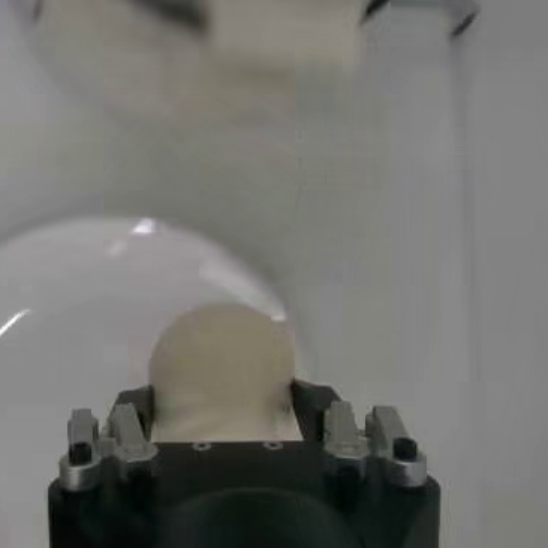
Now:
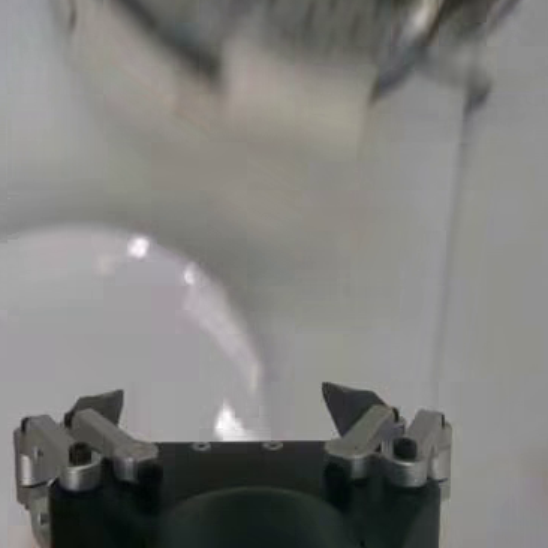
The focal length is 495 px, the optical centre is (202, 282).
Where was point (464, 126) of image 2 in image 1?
[453, 52]
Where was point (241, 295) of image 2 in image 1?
[260, 260]
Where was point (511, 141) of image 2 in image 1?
[504, 59]
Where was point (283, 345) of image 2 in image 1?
[311, 303]
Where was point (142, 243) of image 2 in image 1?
[148, 222]
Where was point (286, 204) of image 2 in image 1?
[288, 161]
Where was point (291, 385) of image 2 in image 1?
[326, 343]
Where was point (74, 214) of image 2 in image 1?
[76, 206]
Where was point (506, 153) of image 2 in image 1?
[502, 72]
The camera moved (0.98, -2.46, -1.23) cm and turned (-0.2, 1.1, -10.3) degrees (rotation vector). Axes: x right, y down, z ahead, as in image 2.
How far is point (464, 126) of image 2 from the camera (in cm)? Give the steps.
In image 1: (453, 52)
Lens distortion: small
With the camera's turn undone = (453, 52) rotated by (0.2, -1.1, 10.3) degrees = (478, 100)
Disparity in y = 100 - 126 = -26 px
Pixels from centre = 100 - 282 = -182 px
Depth = (focal length × move down - pixels from centre × move ahead) / disparity = (495 × (-2.46) - (-182) × (-1.23)) / (-26) = (-1217.7 - 223.86) / (-26) = -1441.56 / (-26) = 55.4 cm
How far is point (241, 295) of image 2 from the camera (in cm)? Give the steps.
In image 1: (260, 260)
Lens distortion: small
With the camera's turn undone = (260, 260) rotated by (0.2, -1.1, 10.3) degrees = (254, 268)
Disparity in y = 268 - 295 = -27 px
Pixels from centre = 268 - 282 = -14 px
Depth = (focal length × move down - pixels from centre × move ahead) / disparity = (495 × (-2.46) - (-14) × (-1.23)) / (-27) = (-1217.7 - 17.22) / (-27) = -1234.92 / (-27) = 45.7 cm
